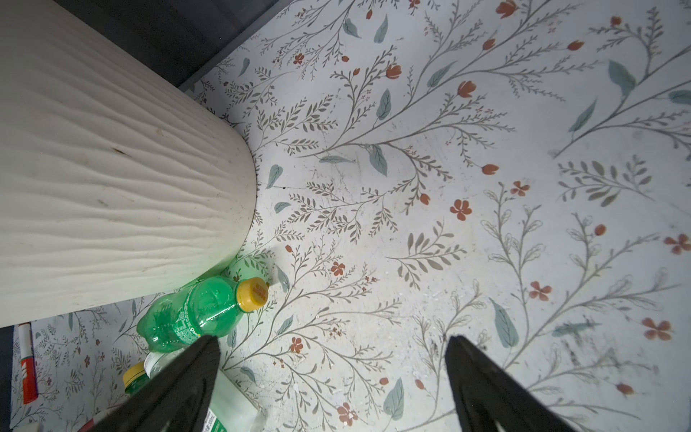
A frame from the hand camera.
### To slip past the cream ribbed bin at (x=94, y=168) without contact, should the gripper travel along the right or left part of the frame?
right

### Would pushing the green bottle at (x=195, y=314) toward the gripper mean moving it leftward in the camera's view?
no

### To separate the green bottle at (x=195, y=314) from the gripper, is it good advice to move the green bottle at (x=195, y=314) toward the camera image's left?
yes

